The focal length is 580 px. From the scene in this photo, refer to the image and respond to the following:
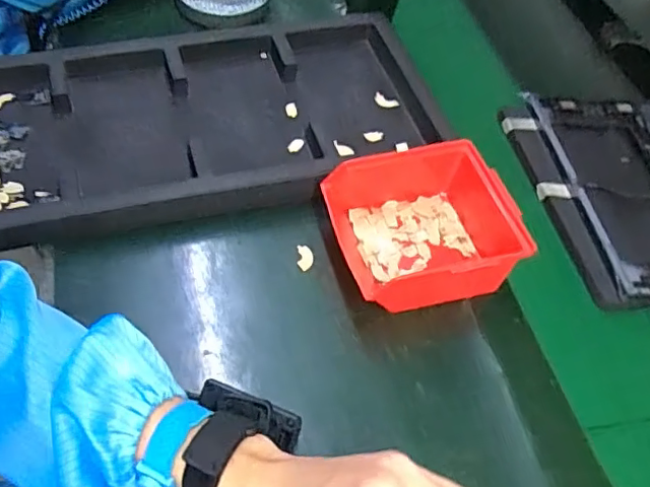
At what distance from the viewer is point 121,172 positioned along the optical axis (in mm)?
507

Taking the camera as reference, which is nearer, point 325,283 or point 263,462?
point 263,462

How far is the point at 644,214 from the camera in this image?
598 mm

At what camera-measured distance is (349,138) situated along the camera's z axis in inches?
23.01

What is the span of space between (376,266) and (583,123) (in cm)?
31.4

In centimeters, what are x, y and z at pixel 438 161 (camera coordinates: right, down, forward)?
(9.6, -7.1, 52.2)

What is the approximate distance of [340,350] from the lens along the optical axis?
0.460m

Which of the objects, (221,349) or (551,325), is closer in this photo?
(221,349)

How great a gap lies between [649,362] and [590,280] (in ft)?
0.260

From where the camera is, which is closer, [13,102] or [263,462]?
[263,462]

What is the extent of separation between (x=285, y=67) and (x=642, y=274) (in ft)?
1.260

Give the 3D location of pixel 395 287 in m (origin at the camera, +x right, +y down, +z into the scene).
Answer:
(0.051, 0.033, 0.444)

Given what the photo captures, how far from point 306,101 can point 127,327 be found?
13.22 inches

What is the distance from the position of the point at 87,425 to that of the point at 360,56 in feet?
1.596

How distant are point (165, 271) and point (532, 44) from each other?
612 millimetres

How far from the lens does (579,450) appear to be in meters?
0.436

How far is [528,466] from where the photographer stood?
1.414 ft

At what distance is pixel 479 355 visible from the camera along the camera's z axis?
1.554 feet

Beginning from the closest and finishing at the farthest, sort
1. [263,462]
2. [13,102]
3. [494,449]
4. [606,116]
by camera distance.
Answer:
[263,462], [494,449], [13,102], [606,116]

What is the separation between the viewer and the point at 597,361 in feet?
1.659

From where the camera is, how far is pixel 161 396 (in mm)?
337

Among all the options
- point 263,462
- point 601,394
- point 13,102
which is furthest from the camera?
point 13,102

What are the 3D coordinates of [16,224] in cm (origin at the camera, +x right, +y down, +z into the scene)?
(-25.2, -1.5, 44.3)
